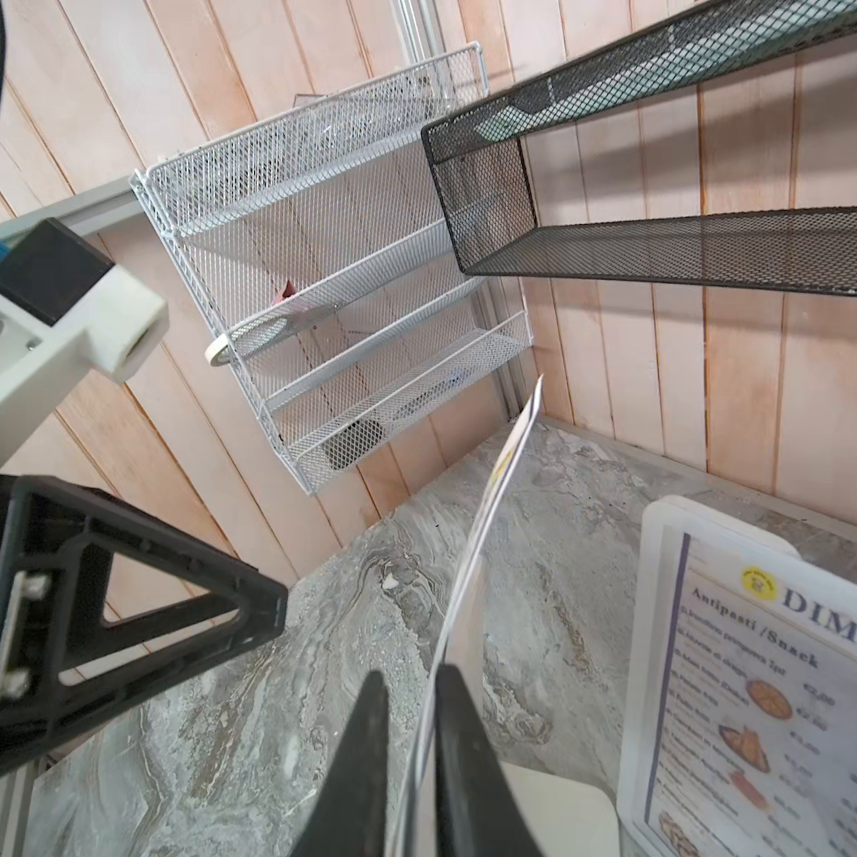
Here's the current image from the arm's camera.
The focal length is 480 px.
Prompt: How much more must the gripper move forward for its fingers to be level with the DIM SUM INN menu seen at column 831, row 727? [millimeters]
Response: 55 millimetres

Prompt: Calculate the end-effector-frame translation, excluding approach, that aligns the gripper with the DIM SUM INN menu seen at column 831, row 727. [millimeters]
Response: Right 159 millimetres; down 92 millimetres

